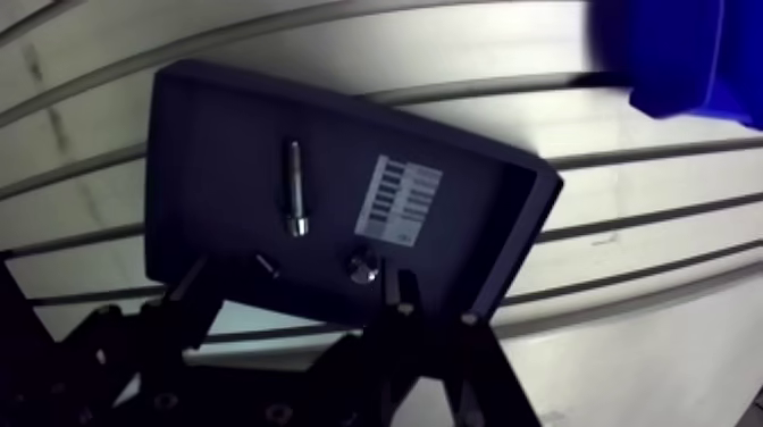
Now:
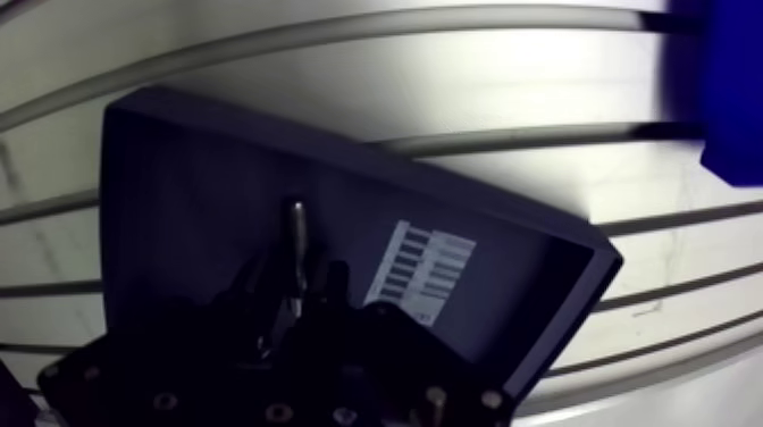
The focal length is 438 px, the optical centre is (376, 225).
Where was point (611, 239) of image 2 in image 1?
[560, 171]
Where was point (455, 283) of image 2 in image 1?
[429, 207]
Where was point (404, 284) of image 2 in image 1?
[387, 209]
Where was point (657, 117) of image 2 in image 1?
[589, 68]
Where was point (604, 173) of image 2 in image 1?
[547, 115]
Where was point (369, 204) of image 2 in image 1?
[356, 143]
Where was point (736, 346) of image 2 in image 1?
[701, 283]
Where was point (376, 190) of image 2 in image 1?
[361, 131]
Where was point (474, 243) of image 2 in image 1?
[441, 173]
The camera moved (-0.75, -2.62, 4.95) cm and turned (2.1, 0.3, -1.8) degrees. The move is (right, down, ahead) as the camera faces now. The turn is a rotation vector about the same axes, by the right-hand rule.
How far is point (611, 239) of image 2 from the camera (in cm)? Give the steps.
Match in image 1: (560, 171)
Lens distortion: too large to triangulate
Estimated depth ≈ 19.5 cm
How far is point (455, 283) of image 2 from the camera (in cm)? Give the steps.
Match in image 1: (429, 207)
Lens distortion: small
Without the rotation = (429, 207) rotated by (-2.1, -0.3, 1.8) degrees = (427, 225)
Disparity in y = 225 − 283 = -58 px
Pixels from centre = 225 − 225 = 0 px
Depth = (focal length × move down − pixels from centre × move ahead) / disparity = (438 × (-2.62) − 0 × 4.95) / (-58) = (-1147.56 − 0) / (-58) = -1147.56 / (-58) = 19.8 cm
